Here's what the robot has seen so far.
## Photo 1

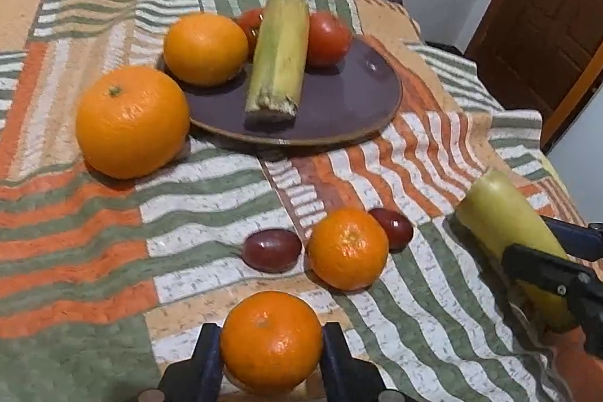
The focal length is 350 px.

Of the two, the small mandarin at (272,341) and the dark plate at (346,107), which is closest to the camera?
small mandarin
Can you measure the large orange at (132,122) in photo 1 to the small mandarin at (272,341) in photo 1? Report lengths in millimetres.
127
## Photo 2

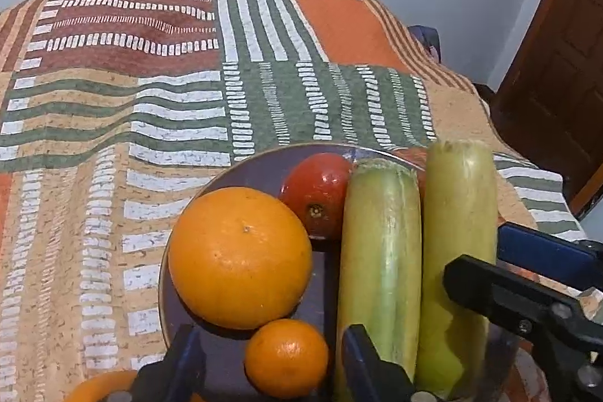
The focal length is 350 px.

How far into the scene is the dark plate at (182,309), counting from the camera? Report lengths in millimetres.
154
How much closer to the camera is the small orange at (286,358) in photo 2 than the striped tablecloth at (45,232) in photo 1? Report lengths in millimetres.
29
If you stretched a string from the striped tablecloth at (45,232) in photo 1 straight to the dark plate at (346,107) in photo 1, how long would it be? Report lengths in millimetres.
215
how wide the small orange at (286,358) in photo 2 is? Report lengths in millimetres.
34
